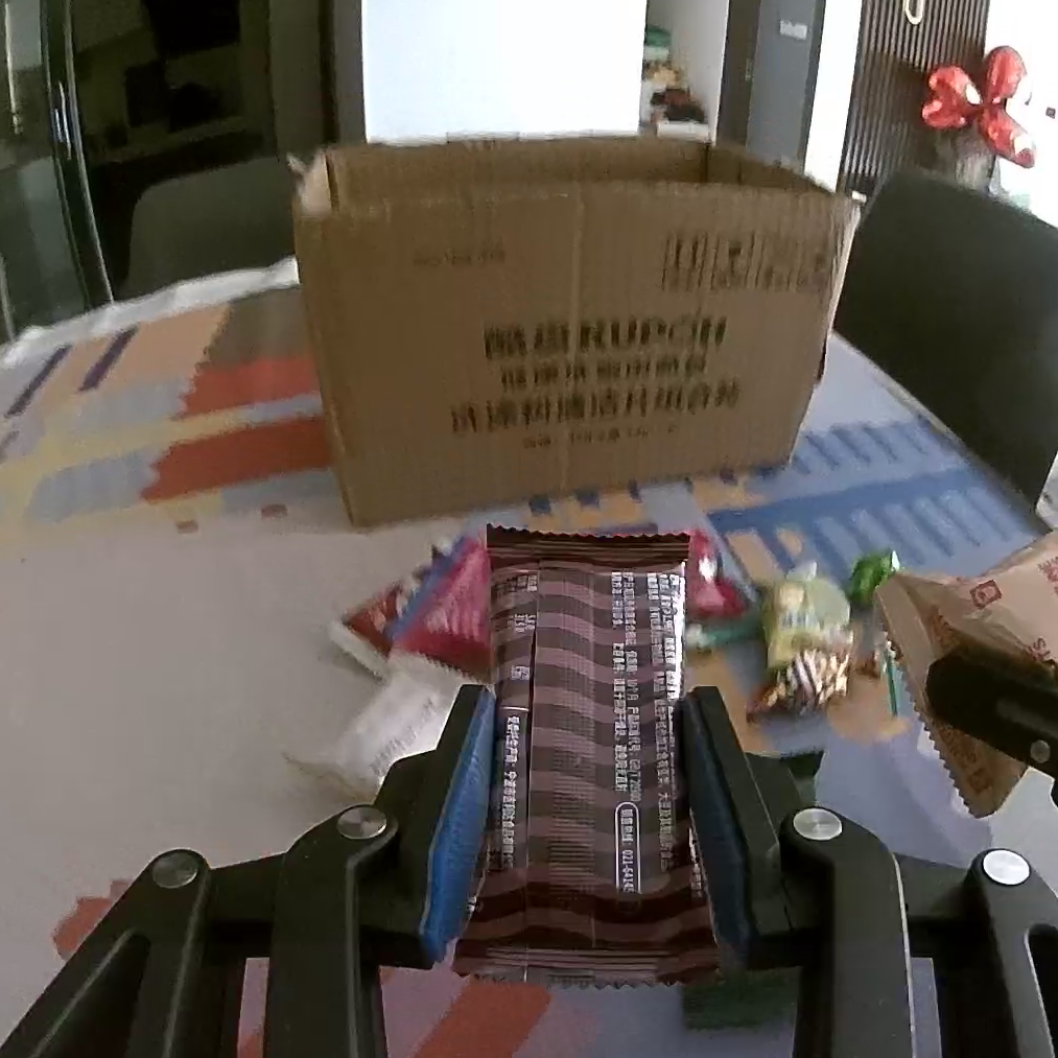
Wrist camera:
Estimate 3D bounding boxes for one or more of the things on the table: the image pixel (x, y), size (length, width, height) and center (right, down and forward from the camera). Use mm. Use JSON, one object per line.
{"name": "green wrapped candy", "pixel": [804, 610], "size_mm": [48, 44, 19], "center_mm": [107, 32, 240]}

